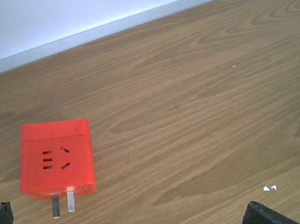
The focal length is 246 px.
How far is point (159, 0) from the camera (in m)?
0.344
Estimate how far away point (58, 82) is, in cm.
29.6
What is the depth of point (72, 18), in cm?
30.0
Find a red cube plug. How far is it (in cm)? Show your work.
Location: (57, 158)
Edges: (21, 173), (93, 166)
Size in pixels = sqrt((93 - 21)**2 + (173 - 166)**2) = 72 px
True size ~ 5.8 cm
Distance from the camera = focal length * true size / size in pixels = 246 * 5.8 / 72 = 19.8 cm
